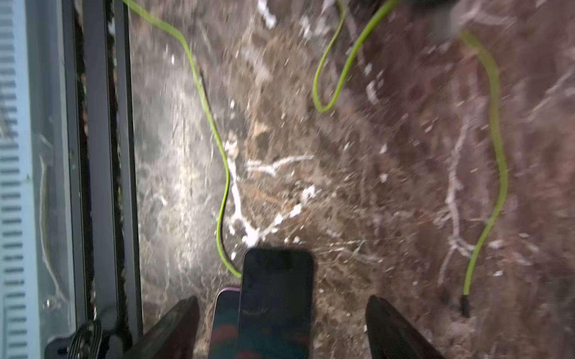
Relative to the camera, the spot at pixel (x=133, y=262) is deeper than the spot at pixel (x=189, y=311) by 12.1 cm.
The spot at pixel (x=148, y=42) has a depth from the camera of 21.3 cm.
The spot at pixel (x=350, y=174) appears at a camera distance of 23.0 cm.
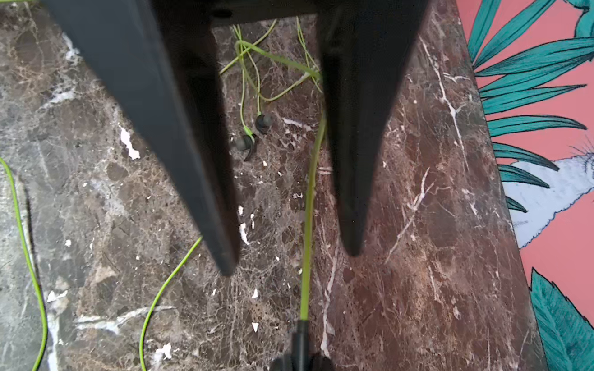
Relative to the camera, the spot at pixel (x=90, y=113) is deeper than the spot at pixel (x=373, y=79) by 22.0 cm.
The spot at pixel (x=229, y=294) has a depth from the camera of 28.7 cm.
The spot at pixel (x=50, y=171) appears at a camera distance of 25.8 cm.
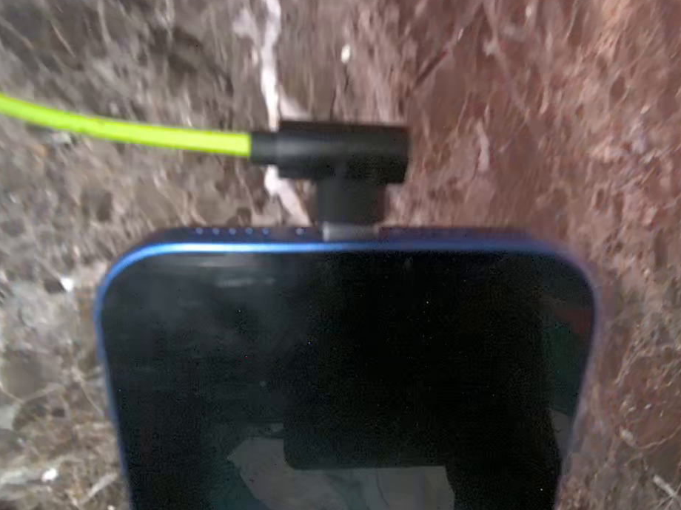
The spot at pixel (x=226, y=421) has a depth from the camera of 6.9 cm.
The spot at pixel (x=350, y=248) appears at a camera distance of 6.2 cm.
